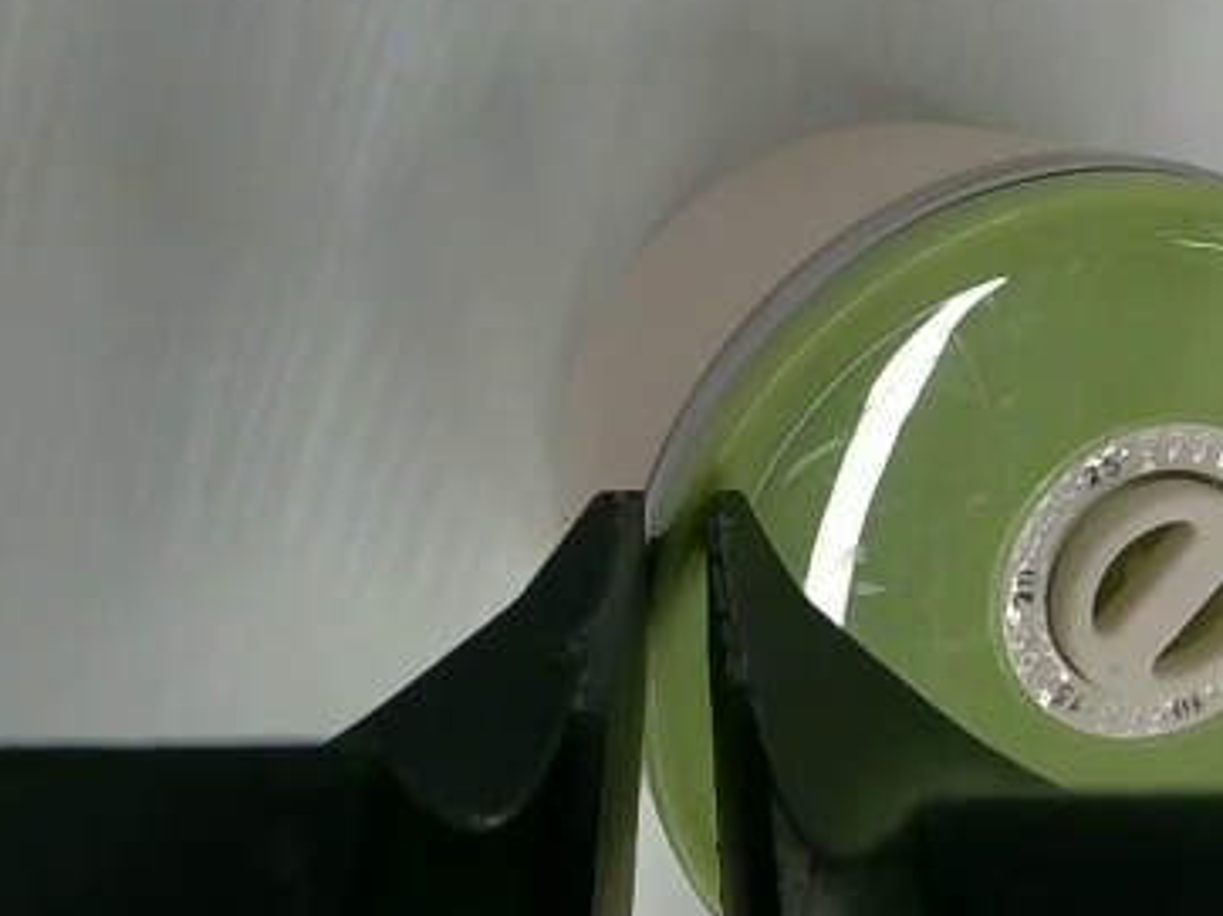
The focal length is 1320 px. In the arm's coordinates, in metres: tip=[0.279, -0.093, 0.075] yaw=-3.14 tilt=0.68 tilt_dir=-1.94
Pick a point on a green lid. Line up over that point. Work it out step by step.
Green lid: pixel (1059, 336)
Going straight down, the gripper lands at: (558, 383)
Error right in the picture ≈ 0.046 m
Error up in the picture ≈ 0.019 m
Picture right, in the arm's axes = (cos(yaw), sin(yaw)) = (cos(-3.14), sin(-3.14)) = (-1.000, -0.002)
Picture up, in the arm's axes = (-sin(yaw), cos(yaw)) = (0.002, -1.000)
Move = error right × picture right + error up × picture up = 0.046 × (-1.000, -0.002) + 0.019 × (0.002, -1.000) = (-0.046, -0.019) m
New position = tip + move = (0.279, -0.093) + (-0.046, -0.019) = (0.233, -0.112) m
Distance to move = √((-0.046)² + (-0.019)²) = 0.050 m
Lined up before moving (within 0.02 m)? 0.050 ≥ 0.02, so no
